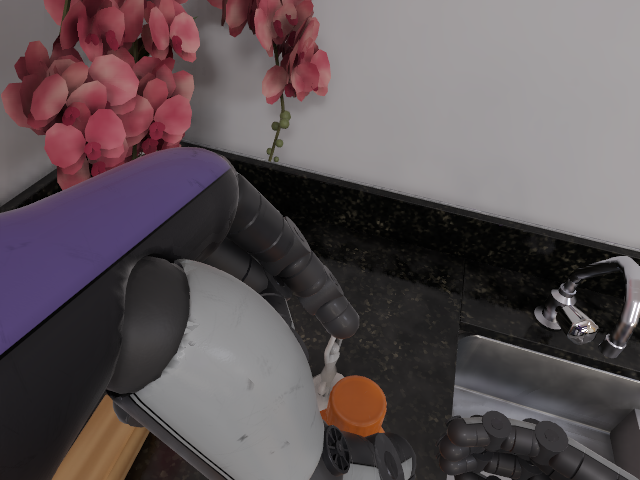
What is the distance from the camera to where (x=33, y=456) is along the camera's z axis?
0.086 meters

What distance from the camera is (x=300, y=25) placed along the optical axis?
56.6 centimetres

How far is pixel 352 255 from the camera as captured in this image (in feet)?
2.594

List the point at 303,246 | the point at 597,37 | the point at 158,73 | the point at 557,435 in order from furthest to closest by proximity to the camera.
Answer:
the point at 597,37
the point at 158,73
the point at 557,435
the point at 303,246

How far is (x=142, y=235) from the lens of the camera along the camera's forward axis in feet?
0.429

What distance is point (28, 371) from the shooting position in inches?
3.41

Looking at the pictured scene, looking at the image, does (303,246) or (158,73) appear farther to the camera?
(158,73)

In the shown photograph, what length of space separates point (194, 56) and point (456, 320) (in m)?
0.515

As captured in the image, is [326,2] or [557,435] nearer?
[557,435]

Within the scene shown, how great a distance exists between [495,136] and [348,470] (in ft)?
2.019

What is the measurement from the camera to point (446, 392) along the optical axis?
0.604 meters

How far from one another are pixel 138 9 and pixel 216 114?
347 mm

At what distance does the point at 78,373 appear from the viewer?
0.319 feet

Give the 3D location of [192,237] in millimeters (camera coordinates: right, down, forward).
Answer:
(-43, -1, 156)

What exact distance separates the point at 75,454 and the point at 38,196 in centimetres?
42.5

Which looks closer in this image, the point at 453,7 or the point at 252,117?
the point at 453,7

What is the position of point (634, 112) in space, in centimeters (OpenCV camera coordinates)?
(41.8, -16.9, 61.0)

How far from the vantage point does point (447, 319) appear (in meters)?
0.700

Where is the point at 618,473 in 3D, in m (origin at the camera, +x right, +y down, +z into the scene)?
(0.239, 0.187, 0.368)

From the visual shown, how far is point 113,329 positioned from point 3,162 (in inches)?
27.39

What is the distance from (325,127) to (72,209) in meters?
0.663

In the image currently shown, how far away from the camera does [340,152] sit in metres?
0.775

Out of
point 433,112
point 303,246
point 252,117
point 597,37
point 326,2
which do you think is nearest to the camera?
point 303,246
